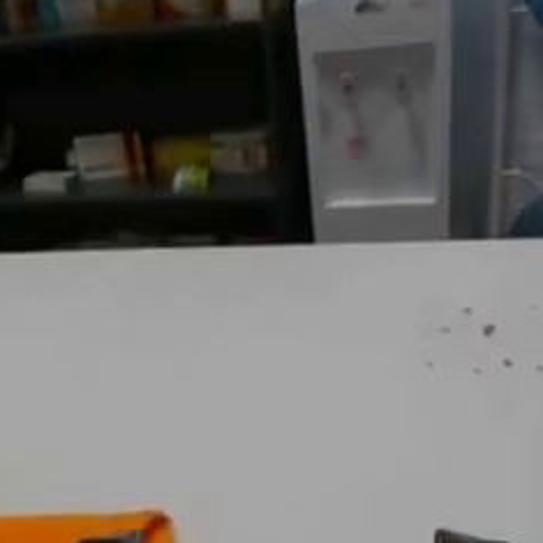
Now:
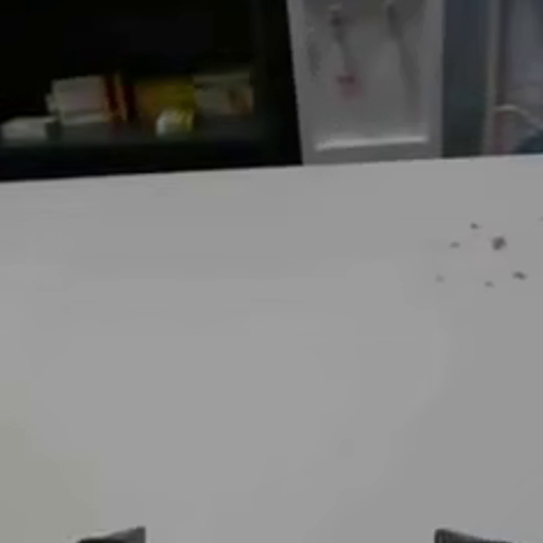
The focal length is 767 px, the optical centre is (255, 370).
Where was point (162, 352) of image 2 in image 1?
[169, 430]
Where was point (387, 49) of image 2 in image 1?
[396, 115]
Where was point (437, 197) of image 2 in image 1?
[434, 280]
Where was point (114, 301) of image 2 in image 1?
[125, 377]
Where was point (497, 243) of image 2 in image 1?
[488, 330]
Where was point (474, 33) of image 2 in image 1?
[482, 99]
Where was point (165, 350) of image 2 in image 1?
[171, 428]
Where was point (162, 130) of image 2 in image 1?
[178, 187]
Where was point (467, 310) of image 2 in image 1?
[457, 397]
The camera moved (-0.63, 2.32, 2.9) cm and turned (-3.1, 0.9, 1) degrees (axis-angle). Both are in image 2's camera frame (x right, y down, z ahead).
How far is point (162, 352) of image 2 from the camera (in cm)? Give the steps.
Same point in image 1: (169, 430)
Lens distortion: small
With the camera's turn undone = (169, 430) rotated by (3.1, -0.9, -1) degrees = (158, 390)
Shift in y = 390 - 352 = 38 px
Pixels from centre = 390 - 370 = 20 px
Depth = (focal length * move down - pixels from centre * move ahead) / shift = (767 * 2.32 - 20 * 2.9) / 38 = (1779.44 - 58) / 38 = 1721.44 / 38 = 45.3 cm
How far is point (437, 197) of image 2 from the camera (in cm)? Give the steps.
Same point in image 1: (434, 280)
Lens distortion: small
With the camera's turn undone = (434, 280) rotated by (3.1, -0.9, -1) degrees = (421, 235)
Shift in y = 235 - 197 = 38 px
Pixels from centre = 235 - 370 = -135 px
Depth = (focal length * move down - pixels from centre * move ahead) / shift = (767 * 2.32 - (-135) * 2.9) / 38 = (1779.44 - (-391.5)) / 38 = 2170.94 / 38 = 57.1 cm
